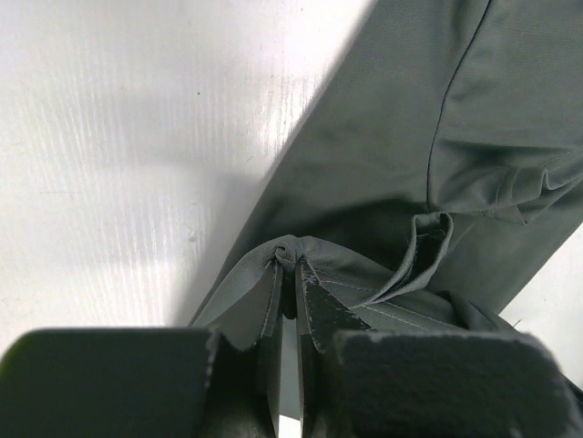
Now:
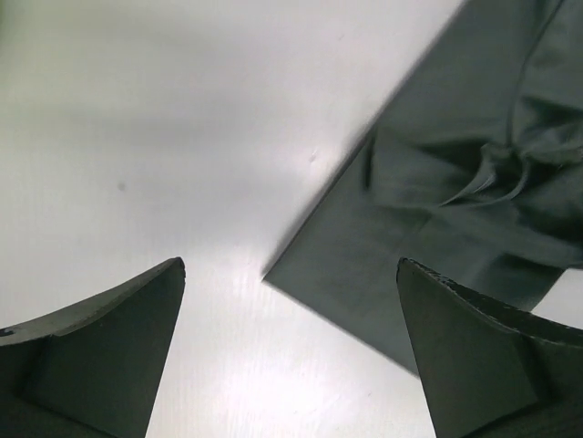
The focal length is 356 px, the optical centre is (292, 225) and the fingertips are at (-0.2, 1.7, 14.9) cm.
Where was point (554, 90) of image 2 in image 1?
[479, 130]
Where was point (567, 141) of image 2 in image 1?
[495, 200]
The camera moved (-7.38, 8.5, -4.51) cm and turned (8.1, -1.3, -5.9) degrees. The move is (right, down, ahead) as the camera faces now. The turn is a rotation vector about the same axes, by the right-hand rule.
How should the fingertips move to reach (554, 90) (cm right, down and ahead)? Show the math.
Match in image 1: (479, 130)
Lens distortion: small
Without the rotation = (479, 130) rotated by (-8.1, 1.3, 5.9) degrees = (491, 201)
Parallax in y = 201 - 90 = 111 px
Pixels from centre = 201 - 225 = -24 px
Depth = (focal length * move down - pixels from centre * move ahead) / parallax = (356 * 8.5 - (-24) * (-4.51)) / 111 = (3026 - 108.24) / 111 = 2917.76 / 111 = 26.3 cm
Right of the camera ≈ 19.7 cm
Down from the camera ≈ -10.1 cm
From the fingertips = (right, down, depth) - fingertips = (19.7, -10.1, 26.3) - (-0.2, 1.7, 14.9) = (19.9, -11.8, 11.4) cm
Would closing now pinch that exact spot? no
